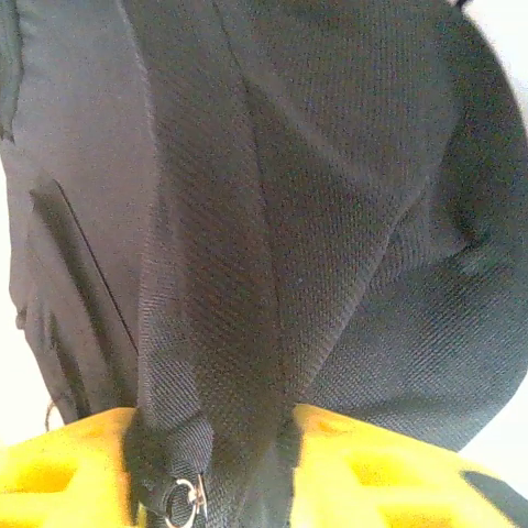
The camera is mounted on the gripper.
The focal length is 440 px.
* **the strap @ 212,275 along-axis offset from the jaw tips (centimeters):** 1.1
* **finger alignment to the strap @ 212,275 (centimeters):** 0.0 to the right, then 3.1 up
